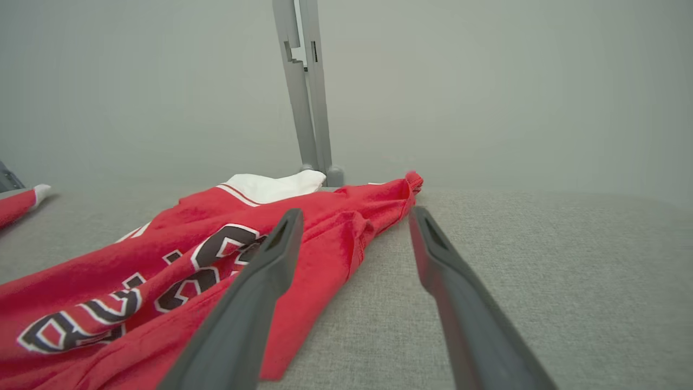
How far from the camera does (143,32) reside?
1.686ft

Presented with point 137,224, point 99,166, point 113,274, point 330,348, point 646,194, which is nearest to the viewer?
point 330,348

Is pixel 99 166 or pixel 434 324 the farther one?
pixel 99 166

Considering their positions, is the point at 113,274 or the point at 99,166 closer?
the point at 113,274

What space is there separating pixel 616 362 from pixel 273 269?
229mm

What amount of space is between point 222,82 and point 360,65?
292 millimetres

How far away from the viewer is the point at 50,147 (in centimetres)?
71.2

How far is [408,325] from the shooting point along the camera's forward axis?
18.9cm

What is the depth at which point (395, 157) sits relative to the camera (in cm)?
61.0

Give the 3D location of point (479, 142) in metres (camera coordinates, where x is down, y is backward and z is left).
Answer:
(-0.113, -0.566, -0.280)

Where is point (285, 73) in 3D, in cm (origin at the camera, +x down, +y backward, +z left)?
(-24.6, -53.6, 12.5)

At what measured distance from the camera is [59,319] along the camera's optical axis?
157 mm

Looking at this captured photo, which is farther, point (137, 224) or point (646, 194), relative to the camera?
point (646, 194)

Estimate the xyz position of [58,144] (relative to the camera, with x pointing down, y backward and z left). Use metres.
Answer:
(-0.144, -0.702, 0.801)

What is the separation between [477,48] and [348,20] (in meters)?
0.233

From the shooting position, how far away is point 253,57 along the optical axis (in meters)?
0.522

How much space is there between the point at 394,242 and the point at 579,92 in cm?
50.9

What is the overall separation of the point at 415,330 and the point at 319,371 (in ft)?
0.228

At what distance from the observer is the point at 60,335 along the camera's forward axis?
15.2 centimetres

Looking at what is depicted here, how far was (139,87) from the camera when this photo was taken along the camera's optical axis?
0.583 metres

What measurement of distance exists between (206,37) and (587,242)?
0.667 m

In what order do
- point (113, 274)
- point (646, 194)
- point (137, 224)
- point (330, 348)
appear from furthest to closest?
point (646, 194) → point (137, 224) → point (113, 274) → point (330, 348)

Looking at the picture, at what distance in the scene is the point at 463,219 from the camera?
0.286 m
